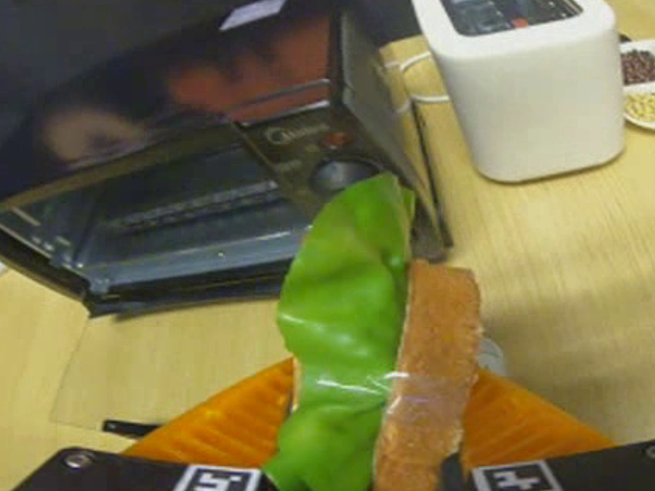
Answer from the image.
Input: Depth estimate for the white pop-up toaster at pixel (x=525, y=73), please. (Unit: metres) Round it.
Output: approx. 0.27 m
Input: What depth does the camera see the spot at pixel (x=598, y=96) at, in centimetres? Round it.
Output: approx. 28 cm
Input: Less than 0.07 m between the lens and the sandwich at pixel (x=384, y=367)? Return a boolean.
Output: false
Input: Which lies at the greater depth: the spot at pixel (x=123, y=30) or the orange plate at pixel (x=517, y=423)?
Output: the spot at pixel (x=123, y=30)
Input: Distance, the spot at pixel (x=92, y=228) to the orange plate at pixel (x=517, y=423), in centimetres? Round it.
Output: approx. 50 cm
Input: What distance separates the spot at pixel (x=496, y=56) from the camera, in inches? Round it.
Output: approx. 10 in
